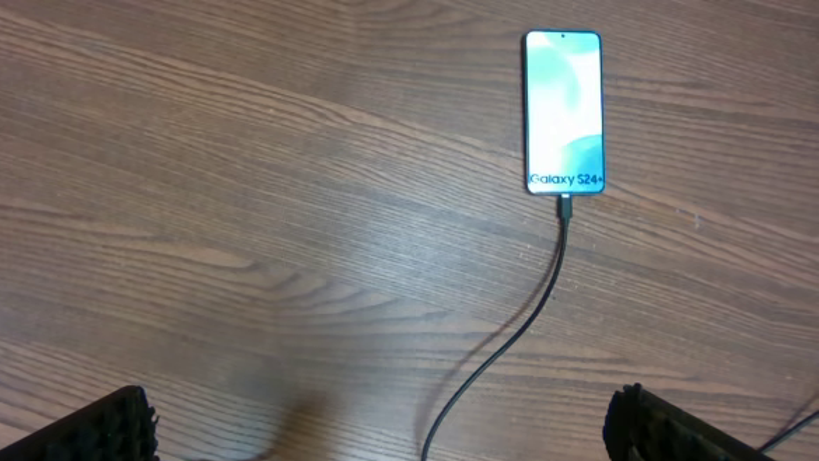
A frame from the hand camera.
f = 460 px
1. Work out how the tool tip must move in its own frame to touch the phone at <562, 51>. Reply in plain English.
Approximately 18.0 cm to the right, 5.5 cm up and 39.8 cm forward.
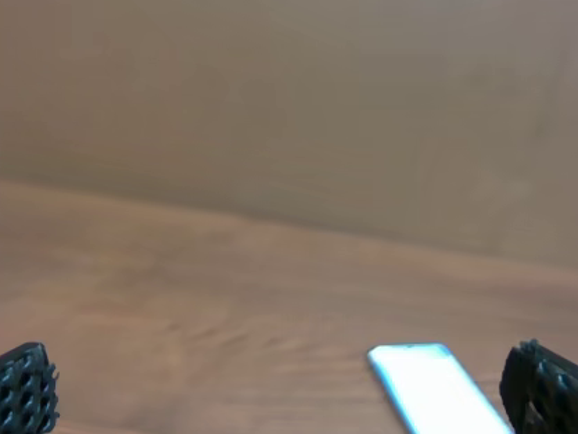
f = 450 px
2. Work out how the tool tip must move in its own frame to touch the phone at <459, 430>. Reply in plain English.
Approximately 13.8 cm to the right, 21.6 cm down and 15.2 cm forward.
